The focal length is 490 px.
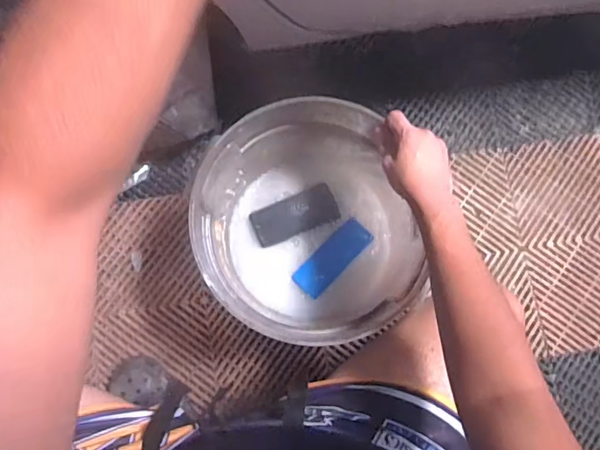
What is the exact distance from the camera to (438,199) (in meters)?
0.548

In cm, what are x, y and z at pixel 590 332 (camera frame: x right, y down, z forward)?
(51.3, 19.1, 85.4)

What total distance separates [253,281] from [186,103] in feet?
0.966

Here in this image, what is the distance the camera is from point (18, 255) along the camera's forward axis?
216mm

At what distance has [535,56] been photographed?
3.110ft

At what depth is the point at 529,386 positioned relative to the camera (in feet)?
1.275

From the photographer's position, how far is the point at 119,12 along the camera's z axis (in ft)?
0.736

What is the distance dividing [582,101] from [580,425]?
1.950ft

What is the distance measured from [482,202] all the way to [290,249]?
381 mm

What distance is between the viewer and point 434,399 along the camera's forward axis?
1.843ft

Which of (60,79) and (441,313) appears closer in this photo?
(60,79)

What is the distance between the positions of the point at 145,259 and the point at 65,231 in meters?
0.669

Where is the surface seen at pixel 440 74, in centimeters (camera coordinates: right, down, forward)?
(27.5, -29.5, 95.2)

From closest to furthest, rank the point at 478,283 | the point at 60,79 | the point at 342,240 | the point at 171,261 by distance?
1. the point at 60,79
2. the point at 478,283
3. the point at 342,240
4. the point at 171,261

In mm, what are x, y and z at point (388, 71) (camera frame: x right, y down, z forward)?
(172, -299, 948)

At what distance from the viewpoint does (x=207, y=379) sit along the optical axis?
32.97 inches

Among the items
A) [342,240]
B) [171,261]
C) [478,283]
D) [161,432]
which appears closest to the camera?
[478,283]

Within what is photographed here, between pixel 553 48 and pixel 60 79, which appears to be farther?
pixel 553 48

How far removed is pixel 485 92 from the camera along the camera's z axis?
0.947m

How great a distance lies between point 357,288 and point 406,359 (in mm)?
184

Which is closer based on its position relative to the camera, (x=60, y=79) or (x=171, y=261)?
(x=60, y=79)

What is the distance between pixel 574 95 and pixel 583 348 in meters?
0.478

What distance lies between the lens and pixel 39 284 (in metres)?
0.218
